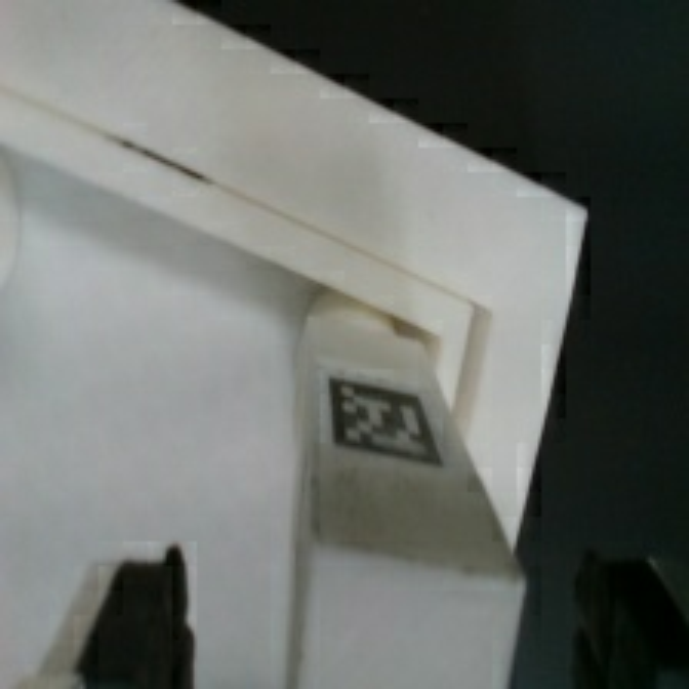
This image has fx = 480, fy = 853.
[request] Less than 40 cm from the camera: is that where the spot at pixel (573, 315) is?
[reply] Yes
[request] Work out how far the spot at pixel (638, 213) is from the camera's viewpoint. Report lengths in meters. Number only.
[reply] 0.155
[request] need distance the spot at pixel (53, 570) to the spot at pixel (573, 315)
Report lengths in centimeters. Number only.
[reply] 17.4
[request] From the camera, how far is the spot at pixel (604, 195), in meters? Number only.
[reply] 0.153
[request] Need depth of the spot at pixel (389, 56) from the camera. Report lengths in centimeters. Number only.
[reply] 14.1
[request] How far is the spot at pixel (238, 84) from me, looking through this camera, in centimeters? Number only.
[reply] 11.2
